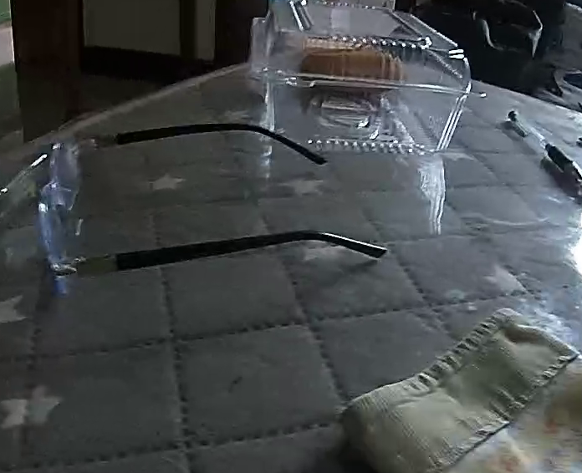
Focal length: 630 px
distance from the surface at [579, 14] to the surface at [543, 301]?
A) 177.6 cm
B) 325.8 cm
C) 96.8 cm
A
how much deeper in the frame is the surface at [579, 14] than the surface at [548, 211]
A) 275.2 cm
B) 133.6 cm
B
Which is closer to where the photo was taken from, the surface at [263, 53] or the surface at [543, 301]?
A) the surface at [263, 53]
B) the surface at [543, 301]
B
